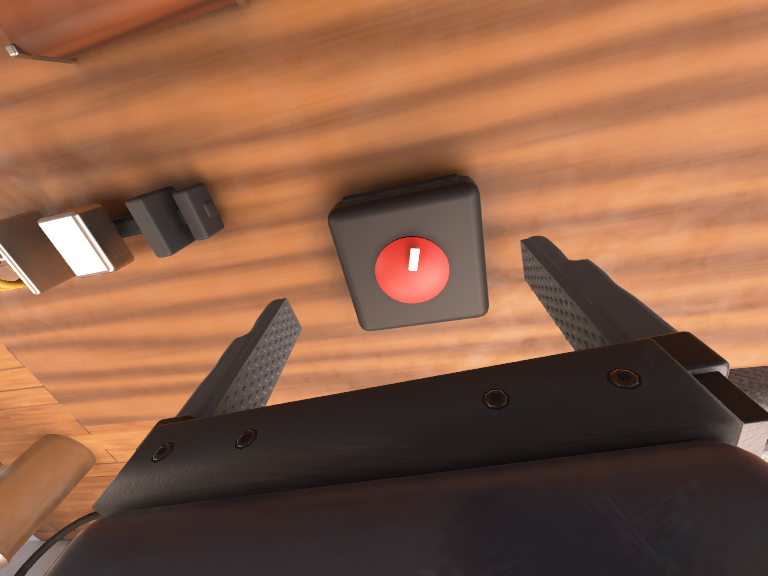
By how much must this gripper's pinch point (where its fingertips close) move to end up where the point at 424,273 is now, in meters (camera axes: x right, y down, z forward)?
(0.029, -0.013, 0.145)

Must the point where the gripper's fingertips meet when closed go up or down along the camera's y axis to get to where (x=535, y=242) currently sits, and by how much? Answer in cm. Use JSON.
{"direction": "up", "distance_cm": 1.9}

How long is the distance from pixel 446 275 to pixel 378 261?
0.07 meters

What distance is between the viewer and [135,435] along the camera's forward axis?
1.99 meters

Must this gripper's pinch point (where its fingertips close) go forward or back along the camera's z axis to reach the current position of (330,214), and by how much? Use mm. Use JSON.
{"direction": "forward", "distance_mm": 142}

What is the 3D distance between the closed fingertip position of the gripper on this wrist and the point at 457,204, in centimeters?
15.2

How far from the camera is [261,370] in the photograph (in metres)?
0.13

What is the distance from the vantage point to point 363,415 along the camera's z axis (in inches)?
2.51

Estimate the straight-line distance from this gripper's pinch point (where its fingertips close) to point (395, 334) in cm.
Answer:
26.5

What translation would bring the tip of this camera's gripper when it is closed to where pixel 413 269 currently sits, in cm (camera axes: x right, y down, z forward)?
(1.9, -1.7, 13.9)

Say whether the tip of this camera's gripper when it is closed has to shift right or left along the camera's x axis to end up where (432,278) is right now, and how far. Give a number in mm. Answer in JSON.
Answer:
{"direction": "right", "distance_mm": 37}

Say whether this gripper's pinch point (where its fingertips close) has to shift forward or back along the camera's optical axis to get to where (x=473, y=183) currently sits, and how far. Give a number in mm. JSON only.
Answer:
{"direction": "forward", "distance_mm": 123}

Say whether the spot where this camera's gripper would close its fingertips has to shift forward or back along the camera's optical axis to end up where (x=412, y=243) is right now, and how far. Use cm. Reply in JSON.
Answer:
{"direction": "forward", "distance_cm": 13.7}

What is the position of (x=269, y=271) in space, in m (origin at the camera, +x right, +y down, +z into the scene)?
(-0.135, -0.019, 0.385)

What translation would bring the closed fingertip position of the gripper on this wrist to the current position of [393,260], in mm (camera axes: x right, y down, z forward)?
(1, -25, 144)

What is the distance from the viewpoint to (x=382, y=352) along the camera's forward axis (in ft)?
1.41

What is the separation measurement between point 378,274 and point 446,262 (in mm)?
65

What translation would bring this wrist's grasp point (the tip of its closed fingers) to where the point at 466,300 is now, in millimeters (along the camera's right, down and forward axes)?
(73, 12, 168)

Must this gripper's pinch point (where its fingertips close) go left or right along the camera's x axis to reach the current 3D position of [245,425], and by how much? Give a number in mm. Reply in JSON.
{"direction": "left", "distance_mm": 38}

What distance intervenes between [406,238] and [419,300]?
65 millimetres
